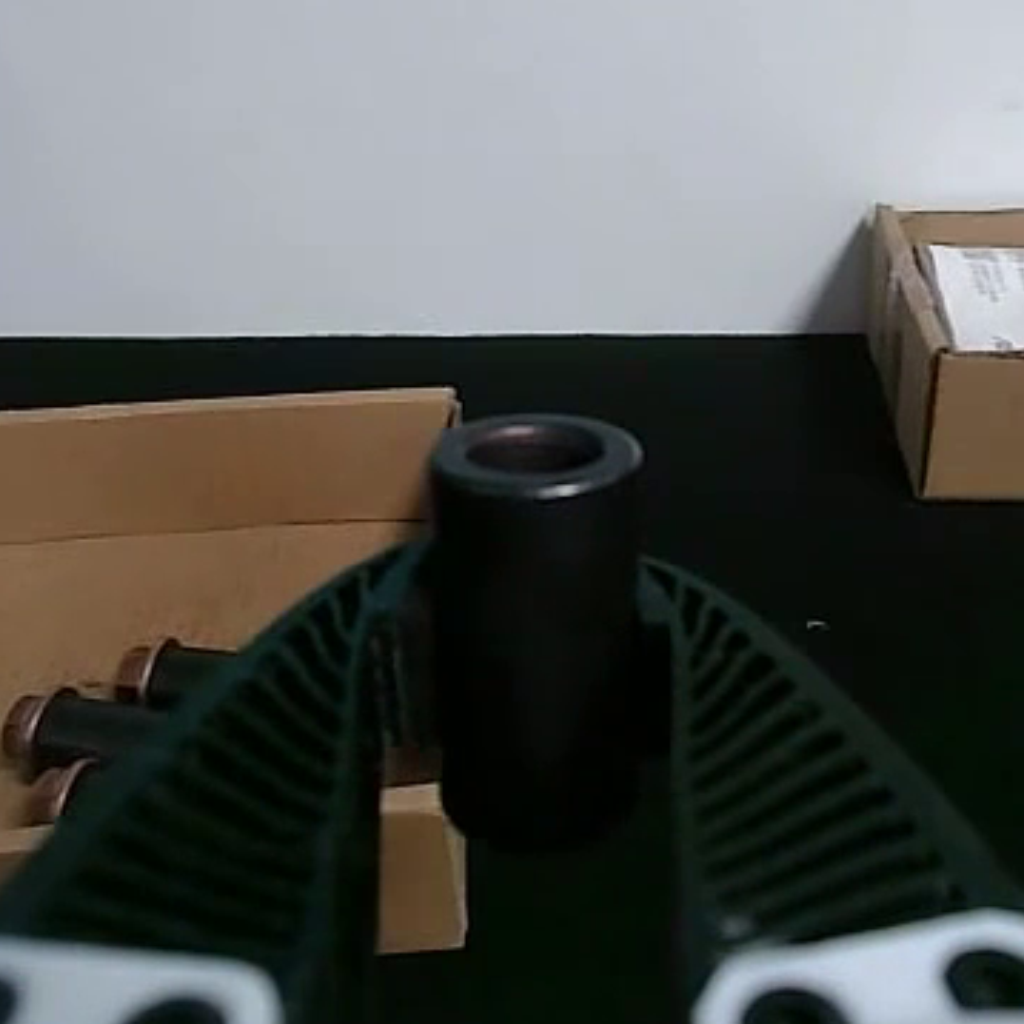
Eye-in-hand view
the sleeve located at (537, 526) span across (centimetres) = 1.9
length estimate for the sleeve located at (537, 526) (centimetres) = 4.1
the cardboard box located at (166, 463)/the sleeve located at (537, 526) farther from lens = cardboard box
